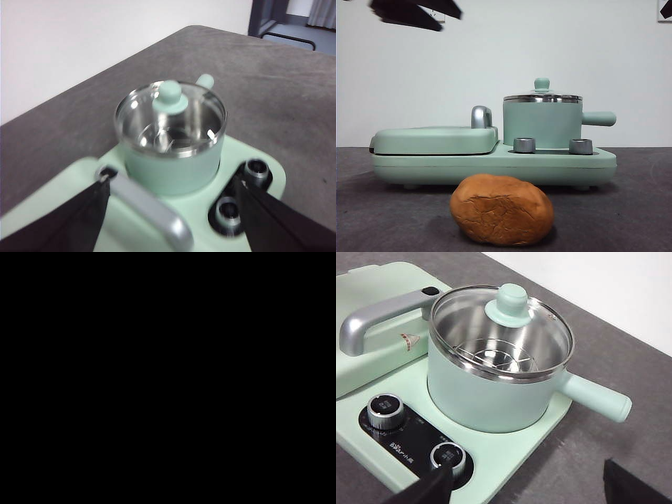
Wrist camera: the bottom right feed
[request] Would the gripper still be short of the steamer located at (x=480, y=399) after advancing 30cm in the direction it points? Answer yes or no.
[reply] no
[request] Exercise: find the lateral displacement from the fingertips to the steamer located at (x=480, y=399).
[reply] 4.8cm to the left
